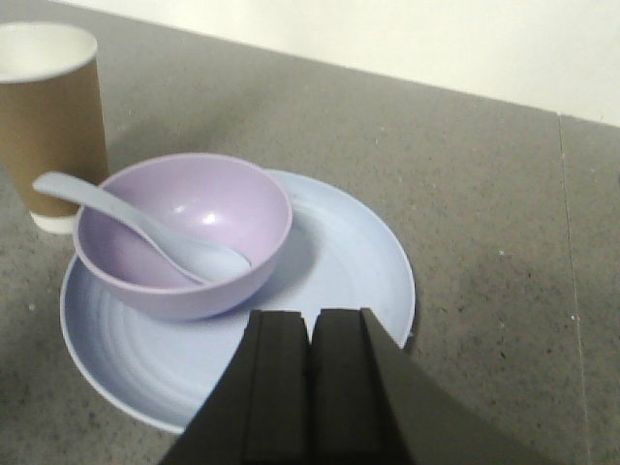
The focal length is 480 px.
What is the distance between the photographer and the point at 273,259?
0.938 ft

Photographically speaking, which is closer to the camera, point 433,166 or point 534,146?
point 433,166

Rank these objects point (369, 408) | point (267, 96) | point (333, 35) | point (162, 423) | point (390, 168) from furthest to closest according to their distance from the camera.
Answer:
point (333, 35)
point (267, 96)
point (390, 168)
point (162, 423)
point (369, 408)

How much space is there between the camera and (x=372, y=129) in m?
0.53

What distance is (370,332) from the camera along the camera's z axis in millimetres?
97

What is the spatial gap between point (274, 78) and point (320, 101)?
0.260 feet

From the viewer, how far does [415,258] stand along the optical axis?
37.8 cm

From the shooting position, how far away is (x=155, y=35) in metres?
0.70

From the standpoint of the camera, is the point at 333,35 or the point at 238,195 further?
the point at 333,35

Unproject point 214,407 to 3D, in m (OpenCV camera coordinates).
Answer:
(-0.014, 0.029, 0.075)

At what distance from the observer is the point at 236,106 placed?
0.55 meters

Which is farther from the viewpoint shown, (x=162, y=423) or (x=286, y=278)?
(x=286, y=278)

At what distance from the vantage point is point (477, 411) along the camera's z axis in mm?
283

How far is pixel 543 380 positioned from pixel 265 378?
0.914 ft

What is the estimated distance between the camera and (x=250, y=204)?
0.35m

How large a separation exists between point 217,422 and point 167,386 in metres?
0.22

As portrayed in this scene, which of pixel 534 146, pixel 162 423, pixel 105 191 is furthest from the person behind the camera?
pixel 534 146

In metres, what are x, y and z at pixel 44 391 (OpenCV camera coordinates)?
(-0.149, 0.098, 0.275)

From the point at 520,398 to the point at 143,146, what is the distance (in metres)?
0.39

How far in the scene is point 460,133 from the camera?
540 mm

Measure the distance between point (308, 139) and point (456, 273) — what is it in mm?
219

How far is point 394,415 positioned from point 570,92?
2.029 ft

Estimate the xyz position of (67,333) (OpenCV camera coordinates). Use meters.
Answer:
(-0.137, 0.065, 0.276)
